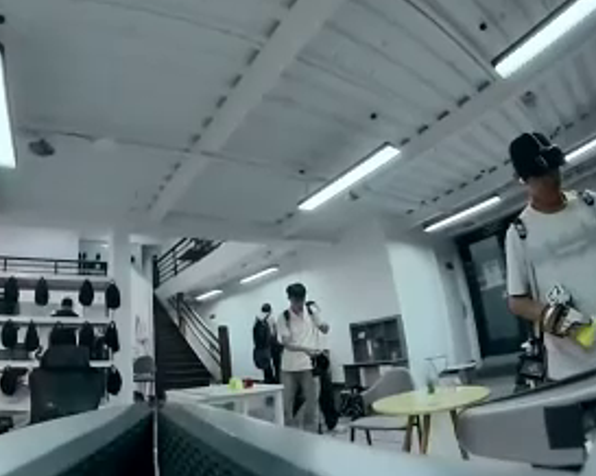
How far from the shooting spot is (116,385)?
8.604 ft

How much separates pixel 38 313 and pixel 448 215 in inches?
242.94

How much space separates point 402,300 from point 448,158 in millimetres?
2075

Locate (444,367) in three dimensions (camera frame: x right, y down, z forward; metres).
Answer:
(2.460, 2.018, 5.460)

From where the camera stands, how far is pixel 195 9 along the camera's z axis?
1.709m

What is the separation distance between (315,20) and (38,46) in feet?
5.628

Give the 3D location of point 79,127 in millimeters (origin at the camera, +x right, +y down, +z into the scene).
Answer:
(-1734, -971, 2254)

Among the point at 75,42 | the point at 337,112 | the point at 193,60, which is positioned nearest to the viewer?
the point at 75,42

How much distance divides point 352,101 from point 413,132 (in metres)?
1.029

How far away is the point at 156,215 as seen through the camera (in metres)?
3.891

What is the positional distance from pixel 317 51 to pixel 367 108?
0.924 m

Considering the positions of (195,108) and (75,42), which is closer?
(75,42)

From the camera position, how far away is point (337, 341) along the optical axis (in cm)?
569.4

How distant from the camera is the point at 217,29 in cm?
189.4

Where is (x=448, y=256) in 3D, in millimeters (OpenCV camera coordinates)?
(2794, 324, 6455)

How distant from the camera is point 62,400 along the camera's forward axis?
149.5cm

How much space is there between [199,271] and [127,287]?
1.950m

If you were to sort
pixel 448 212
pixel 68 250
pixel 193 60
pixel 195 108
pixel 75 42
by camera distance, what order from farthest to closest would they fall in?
pixel 448 212, pixel 68 250, pixel 195 108, pixel 193 60, pixel 75 42

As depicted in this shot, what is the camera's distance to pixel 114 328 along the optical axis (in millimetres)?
2746

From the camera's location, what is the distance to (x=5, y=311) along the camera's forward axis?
215.5cm

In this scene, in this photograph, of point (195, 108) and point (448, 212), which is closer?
point (195, 108)

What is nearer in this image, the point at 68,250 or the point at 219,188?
the point at 219,188

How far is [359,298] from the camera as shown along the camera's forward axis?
556.3 centimetres
